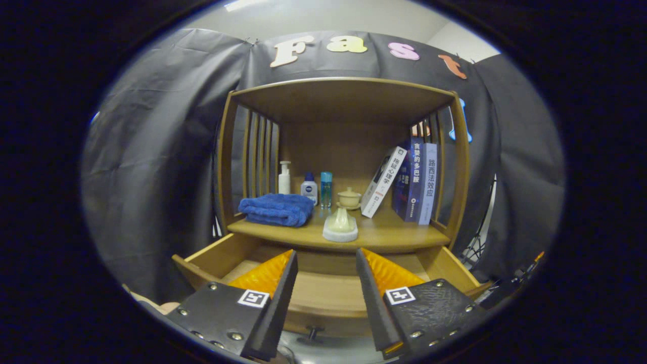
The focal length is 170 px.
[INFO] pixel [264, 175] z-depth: 21.8 in.
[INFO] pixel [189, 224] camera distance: 22.9 in.
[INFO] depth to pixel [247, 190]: 17.5 in.
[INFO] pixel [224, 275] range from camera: 11.3 in.
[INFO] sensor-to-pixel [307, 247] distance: 18.6 in.
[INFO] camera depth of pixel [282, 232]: 13.9 in.
